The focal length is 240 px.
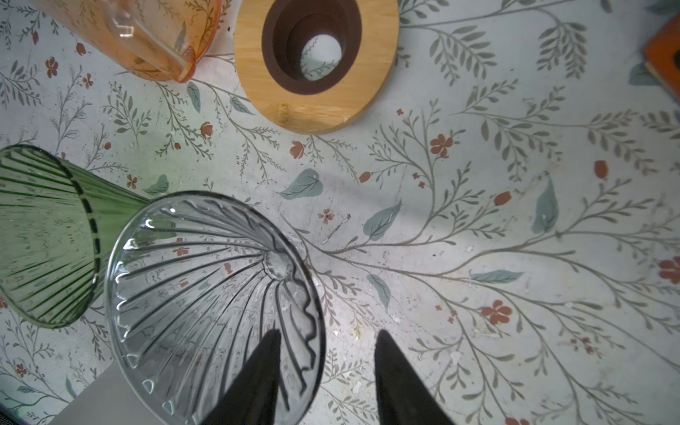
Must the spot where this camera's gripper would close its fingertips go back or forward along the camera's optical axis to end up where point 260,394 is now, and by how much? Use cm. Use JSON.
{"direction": "back", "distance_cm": 2.6}

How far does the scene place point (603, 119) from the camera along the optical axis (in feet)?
0.432

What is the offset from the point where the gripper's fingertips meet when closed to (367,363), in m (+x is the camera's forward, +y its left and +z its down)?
(0.082, -0.030, 0.057)

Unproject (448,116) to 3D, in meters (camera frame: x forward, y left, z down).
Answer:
(0.148, -0.075, -0.053)

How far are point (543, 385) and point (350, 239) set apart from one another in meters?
0.148

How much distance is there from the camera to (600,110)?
0.131m

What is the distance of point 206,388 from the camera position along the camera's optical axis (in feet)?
0.409

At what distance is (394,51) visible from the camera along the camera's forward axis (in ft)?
0.417

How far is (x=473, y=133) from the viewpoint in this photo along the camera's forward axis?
0.146 m

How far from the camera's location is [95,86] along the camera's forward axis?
0.211 m

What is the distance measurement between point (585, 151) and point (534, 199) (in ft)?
0.115

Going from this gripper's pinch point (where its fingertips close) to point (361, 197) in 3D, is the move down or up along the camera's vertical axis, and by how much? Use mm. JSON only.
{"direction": "up", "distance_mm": 57}

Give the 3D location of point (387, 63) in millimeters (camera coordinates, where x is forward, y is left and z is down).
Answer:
(128, -32, -73)

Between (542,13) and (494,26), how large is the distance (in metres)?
0.024

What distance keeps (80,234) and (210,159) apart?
16.4 centimetres

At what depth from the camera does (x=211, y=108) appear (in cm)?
18.7

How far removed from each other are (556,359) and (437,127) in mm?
154

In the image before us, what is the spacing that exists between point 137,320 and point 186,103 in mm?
150

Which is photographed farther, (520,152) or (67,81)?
(67,81)

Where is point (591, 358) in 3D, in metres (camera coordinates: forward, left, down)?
(0.143, -0.158, 0.085)

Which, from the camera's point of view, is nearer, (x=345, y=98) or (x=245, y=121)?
(x=345, y=98)

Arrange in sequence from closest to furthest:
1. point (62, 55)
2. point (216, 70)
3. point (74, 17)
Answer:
point (74, 17)
point (216, 70)
point (62, 55)

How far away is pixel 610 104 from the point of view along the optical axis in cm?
13.0

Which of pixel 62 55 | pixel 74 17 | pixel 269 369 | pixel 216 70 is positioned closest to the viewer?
pixel 269 369

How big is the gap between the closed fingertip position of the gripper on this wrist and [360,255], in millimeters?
82

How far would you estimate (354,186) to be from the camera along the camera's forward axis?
0.166 metres

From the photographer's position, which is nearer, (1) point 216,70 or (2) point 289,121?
(2) point 289,121
